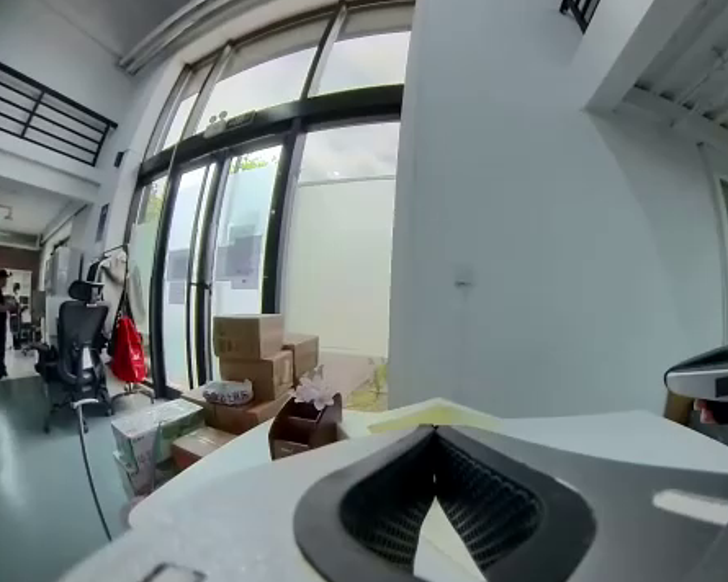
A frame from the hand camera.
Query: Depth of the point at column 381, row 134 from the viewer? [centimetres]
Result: about 169.3 centimetres
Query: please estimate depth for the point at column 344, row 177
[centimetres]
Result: about 175.2 centimetres
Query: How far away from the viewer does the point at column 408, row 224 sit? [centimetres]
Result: about 122.6 centimetres
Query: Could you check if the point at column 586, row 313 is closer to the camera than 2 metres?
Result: yes
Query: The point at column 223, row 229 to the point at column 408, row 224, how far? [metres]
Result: about 1.680 metres
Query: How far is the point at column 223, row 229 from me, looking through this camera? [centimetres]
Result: about 207.5 centimetres
